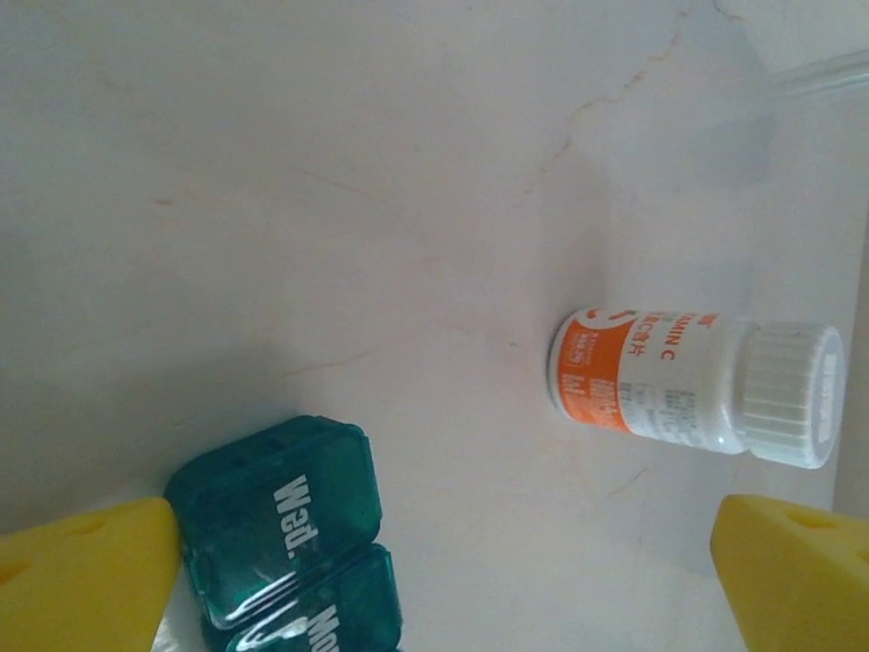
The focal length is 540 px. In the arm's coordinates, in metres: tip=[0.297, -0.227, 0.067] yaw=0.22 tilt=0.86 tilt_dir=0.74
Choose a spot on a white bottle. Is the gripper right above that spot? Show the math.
White bottle: pixel (693, 387)
Where the gripper would land: (350, 484)
Error right in the image: about 0.097 m
Error up in the image: about 0.011 m
Image right, in the arm's axes = (cos(yaw), sin(yaw)) = (cos(0.22), sin(0.22)) = (0.976, 0.218)
Image up, in the arm's axes = (-sin(yaw), cos(yaw)) = (-0.218, 0.976)
Move = error right * image right + error up * image up = 0.097 * (0.976, 0.218) + 0.011 * (-0.218, 0.976) = (0.092, 0.032) m
Target = tip + move = (0.297, -0.227) + (0.092, 0.032) = (0.389, -0.195) m
Length of the move = sqrt(0.092^2 + 0.032^2) = 0.097 m
Lined up (within 0.02 m)? 0.097 >= 0.02, so no
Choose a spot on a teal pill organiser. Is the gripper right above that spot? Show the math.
Teal pill organiser: pixel (277, 523)
Where the gripper would land: (350, 484)
Error right in the image: about -0.017 m
Error up in the image: about -0.003 m
Image right, in the arm's axes = (cos(yaw), sin(yaw)) = (cos(0.22), sin(0.22)) = (0.976, 0.218)
Image up, in the arm's axes = (-sin(yaw), cos(yaw)) = (-0.218, 0.976)
Move = error right * image right + error up * image up = -0.017 * (0.976, 0.218) + (-0.003) * (-0.218, 0.976) = (-0.016, -0.007) m
Target = tip + move = (0.297, -0.227) + (-0.016, -0.007) = (0.281, -0.234) m
Length of the move = sqrt((-0.016)^2 + (-0.007)^2) = 0.017 m
Lined up (within 0.02 m)? 0.017 < 0.02, so yes
